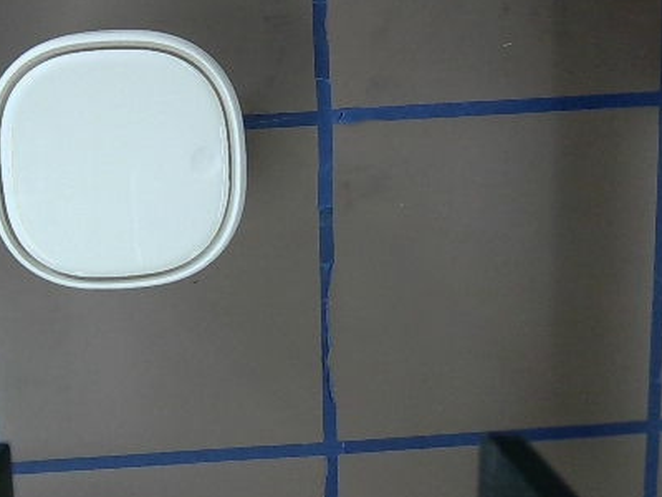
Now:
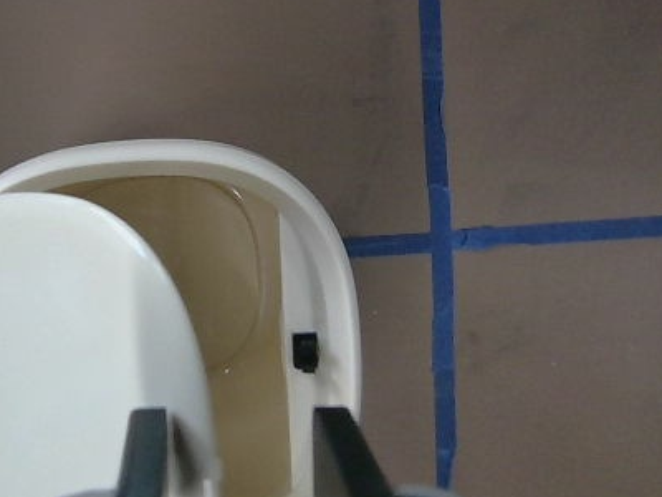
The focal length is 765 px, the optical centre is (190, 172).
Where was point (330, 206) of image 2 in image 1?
[248, 92]
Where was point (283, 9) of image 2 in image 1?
out of view
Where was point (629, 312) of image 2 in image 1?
[454, 168]
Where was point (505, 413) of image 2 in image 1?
[368, 238]
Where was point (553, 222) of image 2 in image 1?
[402, 105]
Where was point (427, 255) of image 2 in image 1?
[315, 127]
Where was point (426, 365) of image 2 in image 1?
[313, 204]
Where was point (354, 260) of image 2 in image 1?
[265, 130]
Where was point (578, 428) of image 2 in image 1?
[418, 249]
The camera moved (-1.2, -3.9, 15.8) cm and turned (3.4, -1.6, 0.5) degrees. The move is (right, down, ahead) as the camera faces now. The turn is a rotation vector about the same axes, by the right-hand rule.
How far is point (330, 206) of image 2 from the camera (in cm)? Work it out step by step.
Match in image 1: (248, 92)
Lens distortion: small
Without the rotation = (248, 92) rotated by (-3.4, 1.6, -0.5) degrees = (269, 137)
Parallax in y = 137 - 206 = -69 px
Pixels from centre = 137 - 172 = -35 px
Depth = (focal length * move down - pixels from centre * move ahead) / parallax = (765 * (-3.9) - (-35) * 15.8) / (-69) = (-2983.5 - (-553)) / (-69) = -2430.5 / (-69) = 35.2 cm
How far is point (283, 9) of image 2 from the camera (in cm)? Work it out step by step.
Match in image 1: out of view, so can't triangulate
Depth by eye ≈ 34.8 cm
